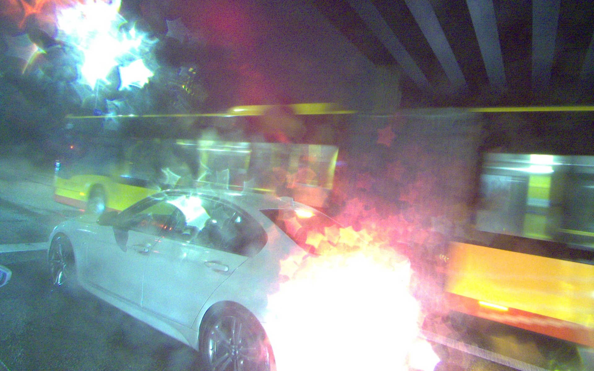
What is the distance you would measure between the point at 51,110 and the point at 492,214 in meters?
58.3

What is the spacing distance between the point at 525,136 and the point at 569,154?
1.61 ft

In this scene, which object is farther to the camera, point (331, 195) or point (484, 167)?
point (331, 195)

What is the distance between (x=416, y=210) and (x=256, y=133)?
2993 mm

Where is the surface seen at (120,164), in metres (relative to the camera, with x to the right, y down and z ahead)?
(-4.72, -0.76, 8.11)

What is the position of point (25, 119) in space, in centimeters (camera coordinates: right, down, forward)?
(-4440, -1161, 4966)

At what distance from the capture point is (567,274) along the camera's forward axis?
11.1 feet

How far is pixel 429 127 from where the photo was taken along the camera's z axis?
419 cm

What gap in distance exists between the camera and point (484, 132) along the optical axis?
12.8ft

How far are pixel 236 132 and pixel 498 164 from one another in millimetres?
4221

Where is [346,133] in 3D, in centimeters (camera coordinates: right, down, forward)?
(73, -88, 464)

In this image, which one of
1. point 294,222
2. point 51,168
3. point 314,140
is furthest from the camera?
point 51,168

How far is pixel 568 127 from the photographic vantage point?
11.3ft

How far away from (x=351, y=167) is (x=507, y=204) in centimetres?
202

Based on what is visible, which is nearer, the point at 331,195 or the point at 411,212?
the point at 411,212

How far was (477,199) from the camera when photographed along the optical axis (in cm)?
385

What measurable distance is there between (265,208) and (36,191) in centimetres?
1540

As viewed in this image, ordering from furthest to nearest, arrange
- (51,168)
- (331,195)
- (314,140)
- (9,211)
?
1. (51,168)
2. (9,211)
3. (331,195)
4. (314,140)

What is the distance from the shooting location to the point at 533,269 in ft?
11.5

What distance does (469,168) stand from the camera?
3918 millimetres

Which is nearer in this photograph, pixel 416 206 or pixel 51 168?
pixel 416 206

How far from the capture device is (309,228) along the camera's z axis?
3.00 meters

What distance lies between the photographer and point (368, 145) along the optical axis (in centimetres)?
457
